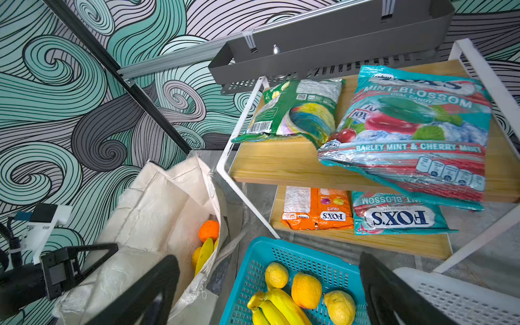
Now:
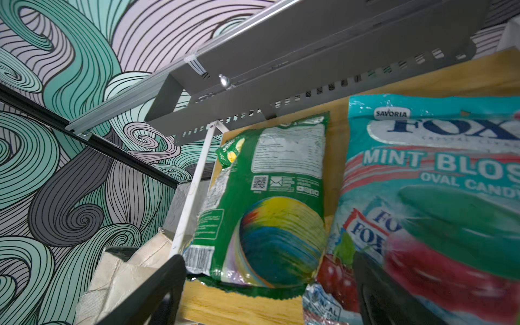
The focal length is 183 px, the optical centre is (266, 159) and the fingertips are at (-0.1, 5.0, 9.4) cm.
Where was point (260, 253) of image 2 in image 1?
[301, 121]
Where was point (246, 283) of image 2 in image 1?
[292, 132]
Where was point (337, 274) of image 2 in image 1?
[340, 133]
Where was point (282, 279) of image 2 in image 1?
[313, 131]
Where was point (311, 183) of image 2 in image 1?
[331, 101]
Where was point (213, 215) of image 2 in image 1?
[270, 110]
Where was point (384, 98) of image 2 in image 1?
[381, 68]
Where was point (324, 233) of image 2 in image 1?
[334, 125]
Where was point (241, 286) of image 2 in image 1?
[288, 134]
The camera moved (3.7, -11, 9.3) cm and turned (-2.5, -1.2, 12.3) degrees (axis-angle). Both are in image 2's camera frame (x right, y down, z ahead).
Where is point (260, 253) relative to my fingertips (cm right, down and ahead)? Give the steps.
Match in image 1: (301, 121)
Lens distortion: small
Corrected for the turn = (301, 121) rotated by (2.5, 1.2, -12.3) degrees = (295, 105)
Shift in y = 105 - 253 = -148 px
Pixels from centre = 105 - 159 = -54 px
Depth = (focal length * move down - pixels from centre * move ahead) / shift = (183 * (-11) - (-54) * 9.3) / (-148) = (-2013 - (-502.2)) / (-148) = -1510.8 / (-148) = 10.2 cm
Right of the camera ~ -0.3 cm
Down from the camera ~ 4.9 cm
Offset = (right, down, depth) - fingertips = (-0.3, 4.9, 10.2) - (-0.1, 5.0, 9.4) = (-0.2, -0.1, 0.8) cm
Between the fingers? maybe
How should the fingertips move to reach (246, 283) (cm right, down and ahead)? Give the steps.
Match in image 1: (292, 132)
Lens distortion: small
Corrected for the turn = (292, 132) rotated by (2.5, 1.2, -12.3) degrees = (289, 118)
Shift in y = 118 - 283 = -165 px
Pixels from centre = 118 - 159 = -41 px
Depth = (focal length * move down - pixels from centre * move ahead) / shift = (183 * (-11) - (-41) * 9.3) / (-165) = (-2013 - (-381.3)) / (-165) = -1631.7 / (-165) = 9.9 cm
Right of the camera ~ -1.1 cm
Down from the camera ~ 6.3 cm
Offset = (right, down, depth) - fingertips = (-1.1, 6.3, 9.9) - (-0.1, 5.0, 9.4) = (-1.0, 1.3, 0.5) cm
Between the fingers? maybe
